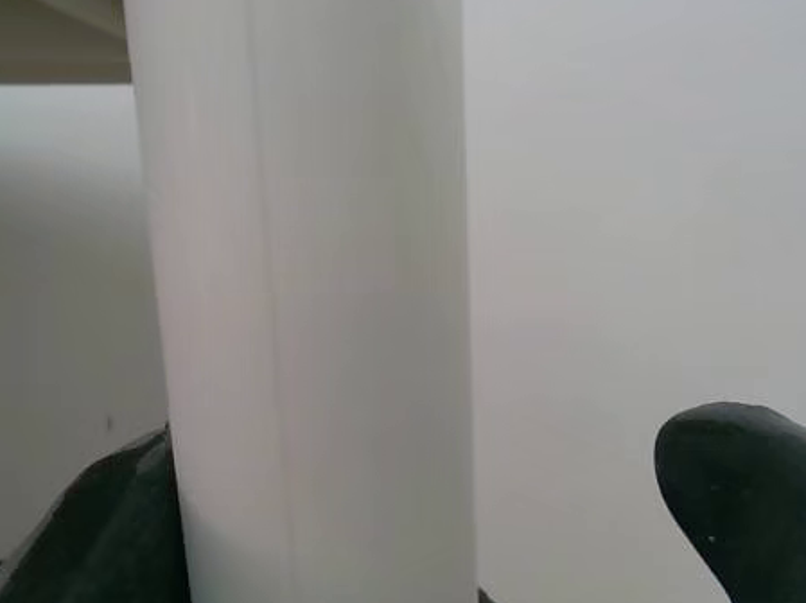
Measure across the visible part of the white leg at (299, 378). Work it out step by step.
Physical size ≈ 3.1 cm
Endpoints: (169, 382), (467, 374)
Apparent size = √((467 − 169)² + (382 − 374)²) = 298 px
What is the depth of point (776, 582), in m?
0.075
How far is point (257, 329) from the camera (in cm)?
6.8
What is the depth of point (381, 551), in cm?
7.2
